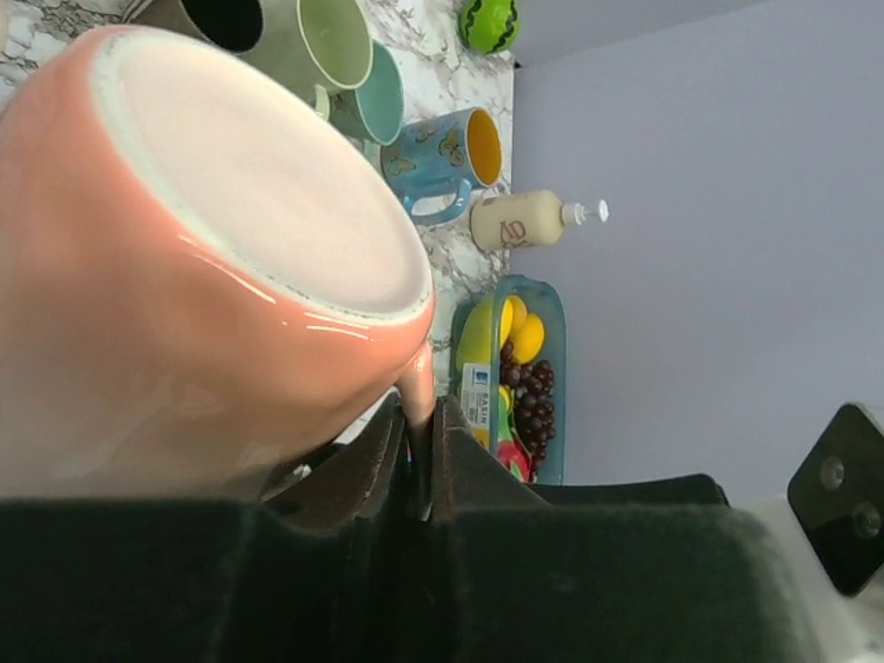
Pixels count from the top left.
How far is the teal mug @ (354, 109) laterally from where the fingertips are?
Answer: left by 7.8 centimetres
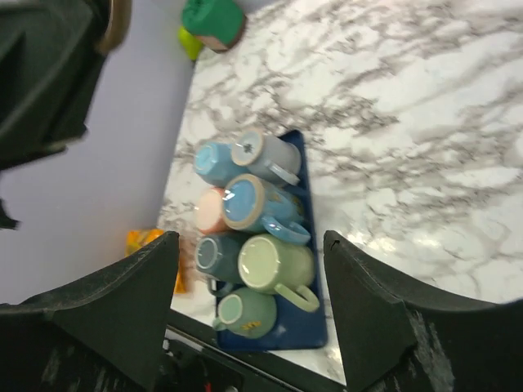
How far is the pale green mug @ (274, 265) laterally from where the fingertips are?
Answer: right by 2.2 centimetres
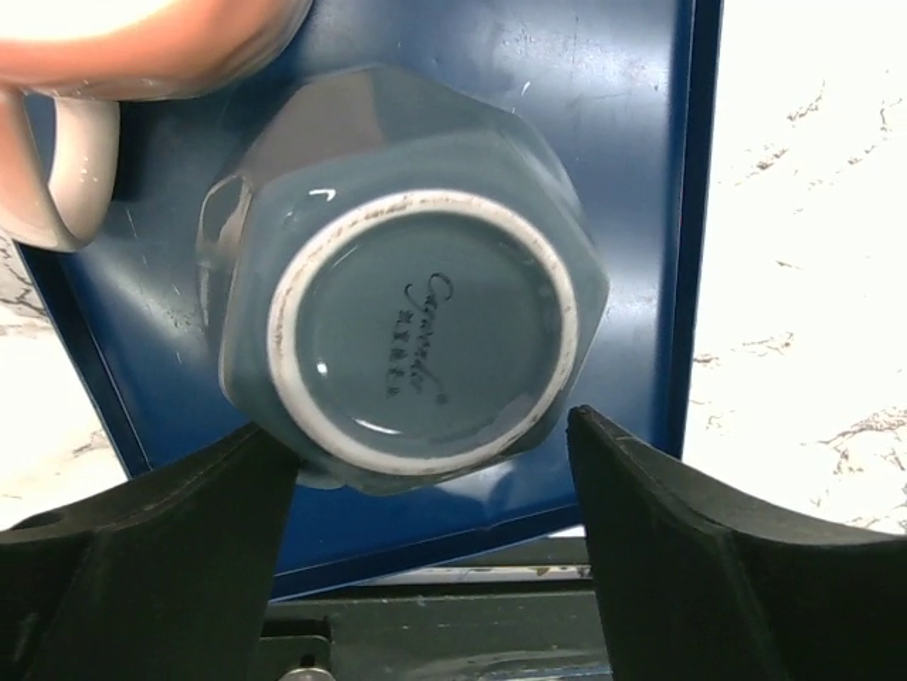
How far is the mug @ (87, 53) laterally from where the fingertips are?
Answer: left by 4.8 centimetres
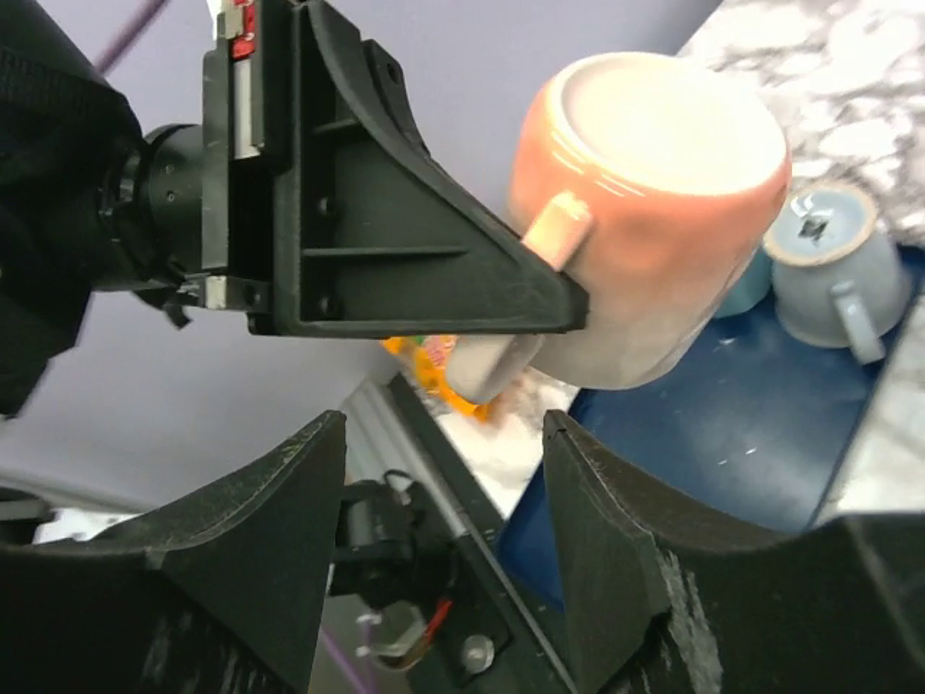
How far is the light blue mug @ (753, 285) laterally from where the fingertips are?
Answer: right by 23.8 centimetres
